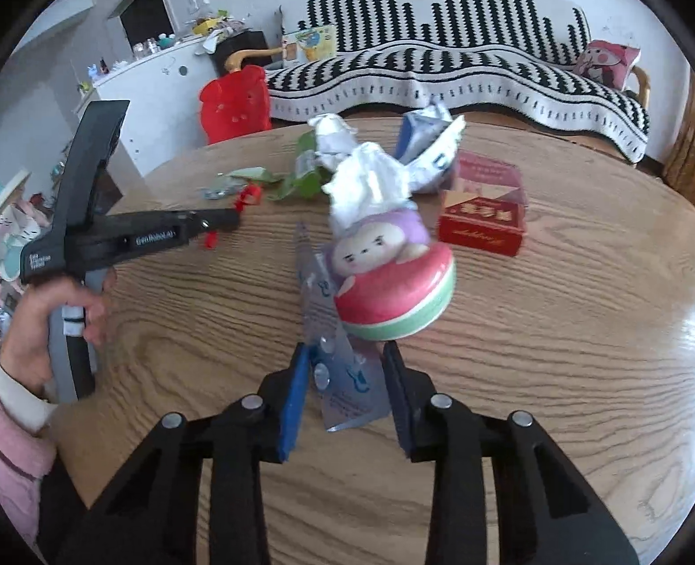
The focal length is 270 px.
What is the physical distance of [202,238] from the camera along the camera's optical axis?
229mm

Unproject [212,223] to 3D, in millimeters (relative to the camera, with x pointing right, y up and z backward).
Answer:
(-104, 46, -188)

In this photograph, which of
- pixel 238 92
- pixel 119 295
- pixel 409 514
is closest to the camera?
pixel 409 514

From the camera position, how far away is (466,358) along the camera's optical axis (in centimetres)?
12.0

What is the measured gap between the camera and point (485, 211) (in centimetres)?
14.5

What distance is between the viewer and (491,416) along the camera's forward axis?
0.10m

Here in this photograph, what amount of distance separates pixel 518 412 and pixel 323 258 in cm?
11.0

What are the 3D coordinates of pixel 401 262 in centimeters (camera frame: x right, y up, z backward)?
(2.2, 0.8, -11.1)

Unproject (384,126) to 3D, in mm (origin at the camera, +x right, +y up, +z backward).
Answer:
(47, 196, -302)

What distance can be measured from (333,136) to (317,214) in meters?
0.08

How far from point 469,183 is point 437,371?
12.3cm

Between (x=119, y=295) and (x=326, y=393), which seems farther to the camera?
(x=119, y=295)

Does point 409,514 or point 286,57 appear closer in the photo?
point 409,514

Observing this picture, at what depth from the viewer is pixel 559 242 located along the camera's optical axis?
14.8cm

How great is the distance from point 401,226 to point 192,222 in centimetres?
13.8

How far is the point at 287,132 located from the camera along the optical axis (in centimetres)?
35.9

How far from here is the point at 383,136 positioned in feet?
0.92

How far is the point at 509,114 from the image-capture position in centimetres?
59.5

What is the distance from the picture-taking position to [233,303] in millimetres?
171

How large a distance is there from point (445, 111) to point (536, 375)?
219 millimetres

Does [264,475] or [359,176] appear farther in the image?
[359,176]

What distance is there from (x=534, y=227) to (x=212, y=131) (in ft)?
3.67

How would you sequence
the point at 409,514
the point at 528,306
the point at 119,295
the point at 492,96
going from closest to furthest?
1. the point at 409,514
2. the point at 528,306
3. the point at 119,295
4. the point at 492,96
